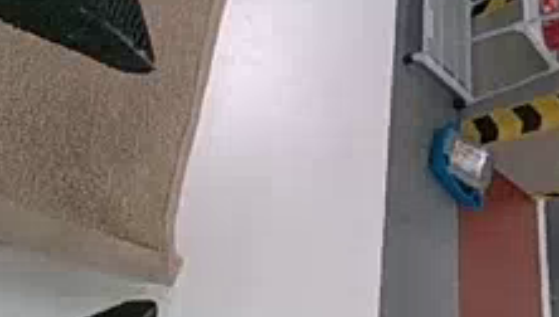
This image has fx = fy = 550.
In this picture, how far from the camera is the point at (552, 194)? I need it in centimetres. 265.7
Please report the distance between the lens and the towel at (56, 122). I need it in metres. 0.273
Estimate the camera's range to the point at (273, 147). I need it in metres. 0.371
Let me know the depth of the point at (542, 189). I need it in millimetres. 2602
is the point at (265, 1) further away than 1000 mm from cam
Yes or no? no
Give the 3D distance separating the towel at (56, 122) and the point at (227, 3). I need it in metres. 0.154
